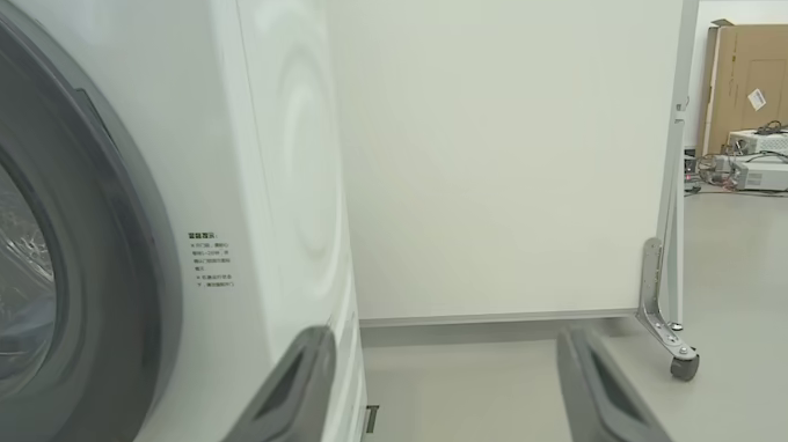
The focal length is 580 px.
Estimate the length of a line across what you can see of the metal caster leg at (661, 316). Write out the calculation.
Real size ≈ 23.5 cm
Edges: (643, 262), (682, 379)
Size in the image = √((682 − 643)² + (379 − 262)²) = 123 px
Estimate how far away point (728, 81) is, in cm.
265.9
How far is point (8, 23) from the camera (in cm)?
33.1
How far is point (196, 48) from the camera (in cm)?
36.2
